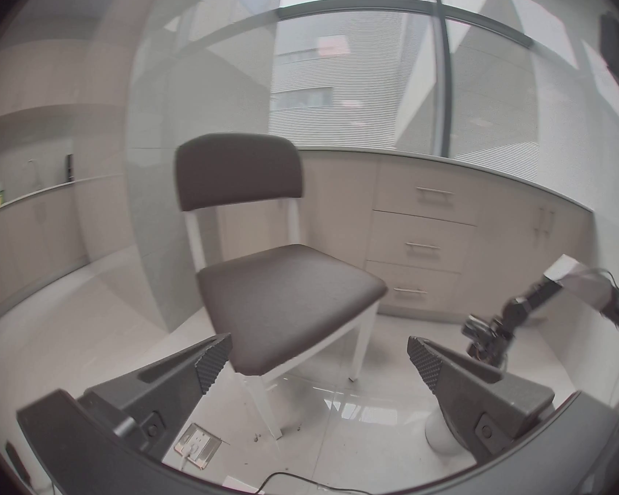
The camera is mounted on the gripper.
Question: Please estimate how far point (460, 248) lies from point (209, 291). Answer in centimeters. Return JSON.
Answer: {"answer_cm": 91.1}

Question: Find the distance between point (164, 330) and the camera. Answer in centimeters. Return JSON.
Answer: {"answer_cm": 72.9}

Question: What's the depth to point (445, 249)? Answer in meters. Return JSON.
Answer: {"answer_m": 0.690}

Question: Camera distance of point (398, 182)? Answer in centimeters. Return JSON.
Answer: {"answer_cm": 66.1}

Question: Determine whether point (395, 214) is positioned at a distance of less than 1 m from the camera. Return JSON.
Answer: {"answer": true}

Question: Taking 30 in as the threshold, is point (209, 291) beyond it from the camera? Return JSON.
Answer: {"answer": false}

